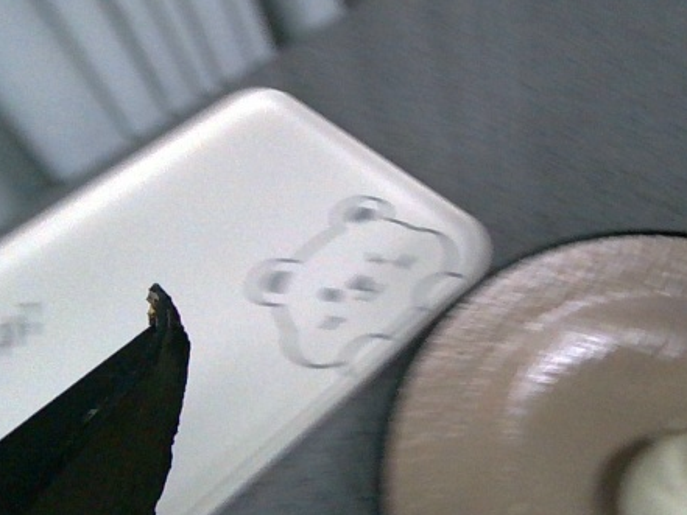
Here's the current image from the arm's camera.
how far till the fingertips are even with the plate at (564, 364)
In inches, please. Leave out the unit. 5
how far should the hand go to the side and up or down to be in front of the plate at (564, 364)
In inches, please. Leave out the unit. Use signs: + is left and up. [-3, -5]
